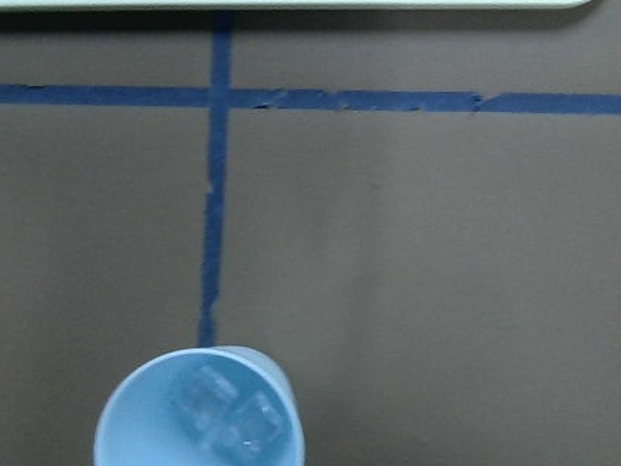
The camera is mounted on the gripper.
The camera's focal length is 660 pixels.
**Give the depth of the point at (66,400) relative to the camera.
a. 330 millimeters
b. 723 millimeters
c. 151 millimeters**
a. 330 millimeters

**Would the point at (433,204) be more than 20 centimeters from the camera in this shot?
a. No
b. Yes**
b. Yes

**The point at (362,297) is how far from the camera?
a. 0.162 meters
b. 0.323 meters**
b. 0.323 meters

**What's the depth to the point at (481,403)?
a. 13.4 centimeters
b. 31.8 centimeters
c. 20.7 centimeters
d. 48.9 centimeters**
b. 31.8 centimeters

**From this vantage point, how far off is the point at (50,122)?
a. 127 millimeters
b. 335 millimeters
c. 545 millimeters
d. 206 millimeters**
b. 335 millimeters

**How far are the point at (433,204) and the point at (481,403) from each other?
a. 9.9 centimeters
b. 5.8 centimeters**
a. 9.9 centimeters

